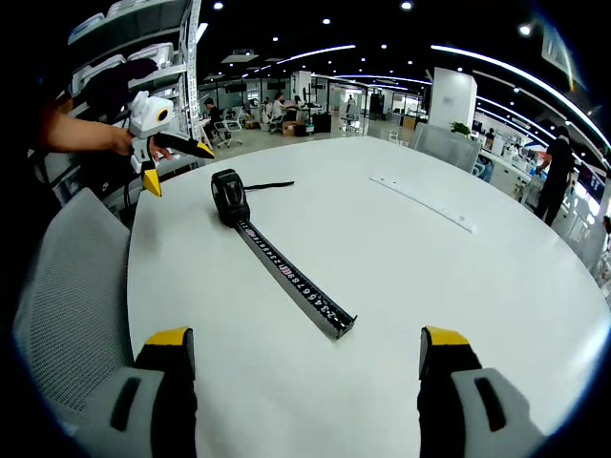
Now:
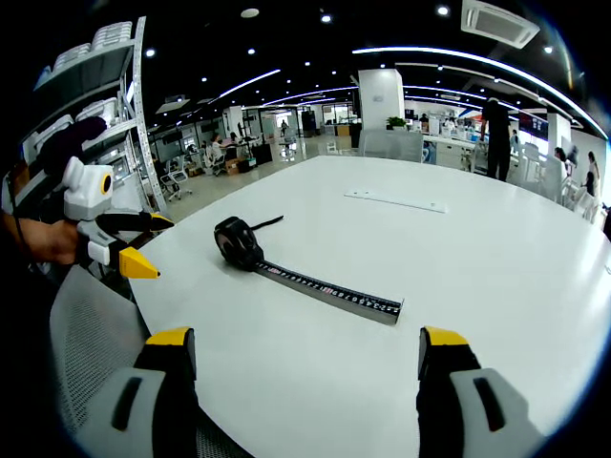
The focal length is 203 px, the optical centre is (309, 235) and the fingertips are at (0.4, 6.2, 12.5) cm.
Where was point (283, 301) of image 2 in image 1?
[242, 264]
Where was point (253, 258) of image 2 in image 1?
[237, 214]
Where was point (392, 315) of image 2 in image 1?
[336, 328]
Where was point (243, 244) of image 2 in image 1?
[229, 198]
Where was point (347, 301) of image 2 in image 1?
[298, 290]
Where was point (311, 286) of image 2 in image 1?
[273, 260]
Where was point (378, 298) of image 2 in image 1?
[332, 301]
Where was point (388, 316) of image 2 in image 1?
[331, 328]
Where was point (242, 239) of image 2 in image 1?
[228, 191]
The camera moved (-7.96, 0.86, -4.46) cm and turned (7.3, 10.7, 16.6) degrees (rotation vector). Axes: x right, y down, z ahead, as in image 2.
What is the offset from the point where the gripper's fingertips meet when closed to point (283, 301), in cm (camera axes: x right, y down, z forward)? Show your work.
In image 1: (242, 264)
Lens distortion: small
Without the rotation = (242, 264) rotated by (-7.3, -10.7, -16.6) degrees = (211, 320)
Disparity in x = 211 − 283 = -72 px
Pixels from centre = 211 − 309 = -98 px
Depth = (focal length × move right − pixels from centre × move ahead) / disparity = (203 × (-7.96) − (-98) × (-4.46)) / (-72) = (-1615.88 − 437.08) / (-72) = -2052.96 / (-72) = 28.5 cm
Right of the camera ≈ -3.9 cm
Down from the camera ≈ 9.6 cm
From the fingertips = (right, down, depth) − fingertips = (-3.9, 9.6, 28.5) − (0.4, 6.2, 12.5) = (-4.3, 3.4, 16.0) cm
Is that point where the fingertips would close? no
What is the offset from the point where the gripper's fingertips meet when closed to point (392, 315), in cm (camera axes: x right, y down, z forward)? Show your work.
In image 1: (336, 328)
Lens distortion: too large to triangulate
Depth by eye ≈ 21.2 cm
Right of the camera ≈ 9.9 cm
Down from the camera ≈ 9.4 cm
From the fingertips = (right, down, depth) − fingertips = (9.9, 9.4, 21.2) − (0.4, 6.2, 12.5) = (9.5, 3.2, 8.7) cm
Is that point where the fingertips would close? no
